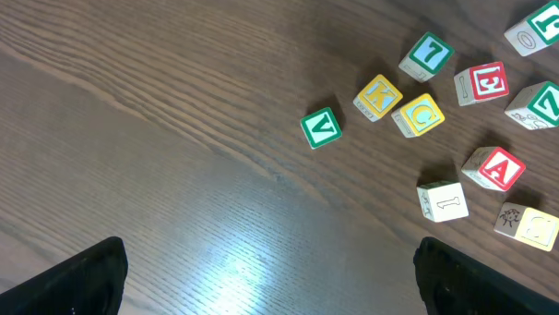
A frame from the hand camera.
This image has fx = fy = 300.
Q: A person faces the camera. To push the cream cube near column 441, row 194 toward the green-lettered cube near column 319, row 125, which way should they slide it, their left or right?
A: right
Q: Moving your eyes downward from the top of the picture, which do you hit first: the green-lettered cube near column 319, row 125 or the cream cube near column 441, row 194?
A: the green-lettered cube
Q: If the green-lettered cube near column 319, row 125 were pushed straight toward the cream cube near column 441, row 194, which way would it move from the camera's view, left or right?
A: right
